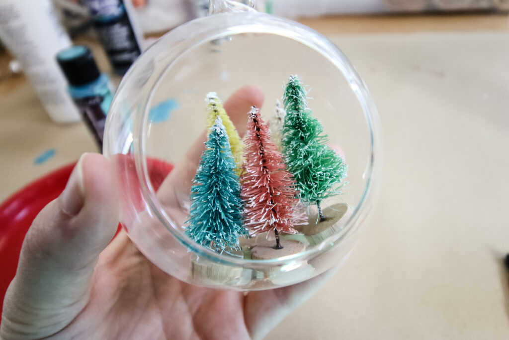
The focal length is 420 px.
> Give me the width of the bottle of craft paint @ <87, 87>, please. No need to be exact.
Roughly 3 cm.
> Before I do anything, I need to know how wide the black bottle cap @ <78, 65> is. No need to be exact.
Roughly 3 cm.
> Give the depth of the bottle of craft paint @ <87, 87> relative to the camera. No need to be exact.
Roughly 35 cm.
> the depth at the black bottle cap @ <78, 65>? No need to be exact.
Roughly 33 cm.
